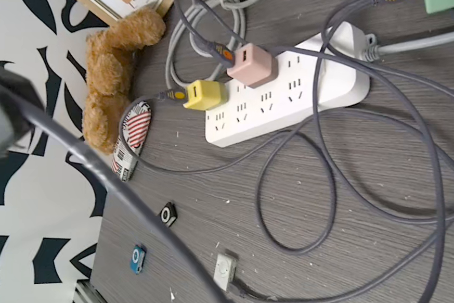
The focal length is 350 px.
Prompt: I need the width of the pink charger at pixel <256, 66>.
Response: 5.0 centimeters

